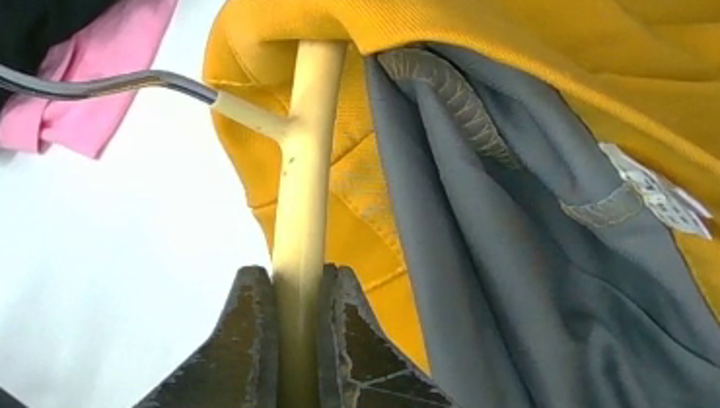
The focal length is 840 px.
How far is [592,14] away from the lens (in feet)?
0.787

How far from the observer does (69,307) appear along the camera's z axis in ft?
2.052

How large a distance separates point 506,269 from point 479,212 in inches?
0.56

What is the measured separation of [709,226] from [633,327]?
3.1 cm

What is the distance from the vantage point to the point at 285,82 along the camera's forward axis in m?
0.168

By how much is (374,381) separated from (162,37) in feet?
2.027

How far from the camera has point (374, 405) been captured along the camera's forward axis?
0.281 ft

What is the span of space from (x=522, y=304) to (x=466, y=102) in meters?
0.048

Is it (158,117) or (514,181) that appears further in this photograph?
(158,117)

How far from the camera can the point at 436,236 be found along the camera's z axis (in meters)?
0.189

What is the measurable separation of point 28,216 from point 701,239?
588 millimetres

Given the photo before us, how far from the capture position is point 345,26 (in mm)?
156

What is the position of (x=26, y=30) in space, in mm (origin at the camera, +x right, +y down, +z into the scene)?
(-267, -139, 654)

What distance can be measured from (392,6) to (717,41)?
16.4 cm

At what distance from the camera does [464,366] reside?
184 mm

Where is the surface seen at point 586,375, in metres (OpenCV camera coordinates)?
(0.054, 0.041, 0.204)

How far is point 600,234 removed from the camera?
0.206 m

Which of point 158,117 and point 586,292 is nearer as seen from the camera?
point 586,292

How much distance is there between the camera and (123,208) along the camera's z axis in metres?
0.630

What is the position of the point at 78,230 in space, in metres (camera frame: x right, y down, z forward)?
(-0.220, 0.020, 0.645)
